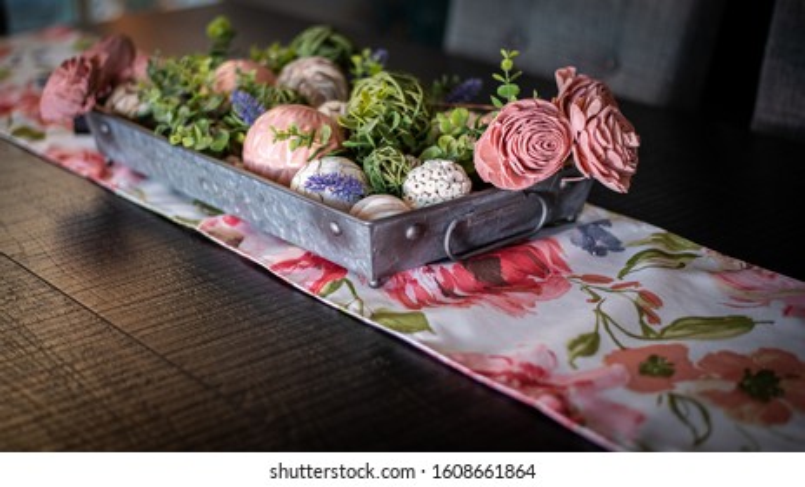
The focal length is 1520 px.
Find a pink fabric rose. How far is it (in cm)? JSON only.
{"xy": [597, 129], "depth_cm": 109.9}
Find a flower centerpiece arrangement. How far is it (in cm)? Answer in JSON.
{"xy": [353, 117], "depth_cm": 116.4}
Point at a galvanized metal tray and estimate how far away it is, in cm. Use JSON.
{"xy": [341, 226], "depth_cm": 108.2}
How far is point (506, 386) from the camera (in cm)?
99.0
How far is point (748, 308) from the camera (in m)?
1.092
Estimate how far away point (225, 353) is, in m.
1.025
